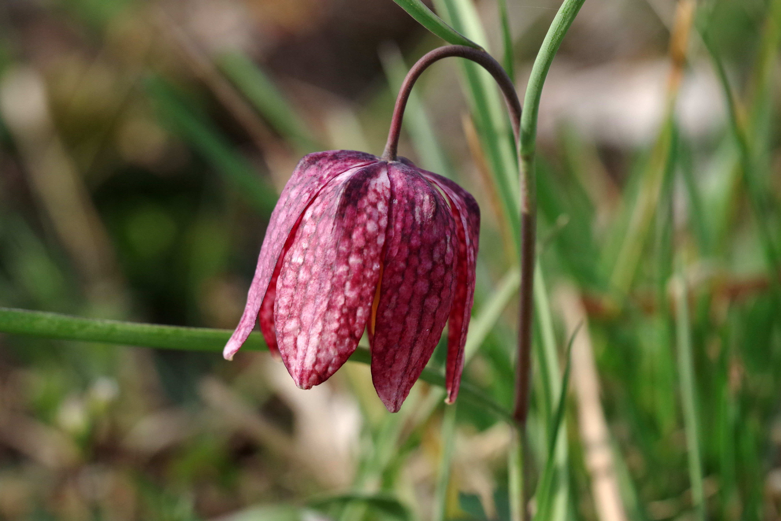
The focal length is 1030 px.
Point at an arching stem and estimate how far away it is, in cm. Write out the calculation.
Position in the image: (525, 198)
Edges: (447, 45), (525, 420)
Apparent size = sqrt((525 - 447)^2 + (420 - 45)^2) = 383 px
Real size: about 6.1 cm
Distance from the camera = focal length * real size / apparent size = 1030 * 6.1 / 383 = 16.4 cm
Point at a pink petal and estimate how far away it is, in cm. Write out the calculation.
Position in the image: (411, 284)
Edges: (395, 411), (423, 179)
Apparent size = sqrt((423 - 395)^2 + (411 - 179)^2) = 234 px
Real size: about 3.6 cm
Distance from the camera = focal length * real size / apparent size = 1030 * 3.6 / 234 = 15.8 cm
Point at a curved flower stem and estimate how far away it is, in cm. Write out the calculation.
Position in the image: (436, 58)
Edges: (394, 108), (504, 72)
Apparent size = sqrt((504 - 394)^2 + (108 - 72)^2) = 116 px
Real size: about 1.8 cm
Distance from the camera = focal length * real size / apparent size = 1030 * 1.8 / 116 = 16.0 cm
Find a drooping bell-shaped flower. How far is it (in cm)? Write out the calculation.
Position in the image: (364, 272)
Edges: (294, 379), (432, 173)
Apparent size = sqrt((432 - 294)^2 + (379 - 173)^2) = 248 px
Real size: about 3.8 cm
Distance from the camera = focal length * real size / apparent size = 1030 * 3.8 / 248 = 15.8 cm
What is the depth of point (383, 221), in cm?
15.7
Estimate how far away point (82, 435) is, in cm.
24.8
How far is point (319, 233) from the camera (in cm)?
15.7
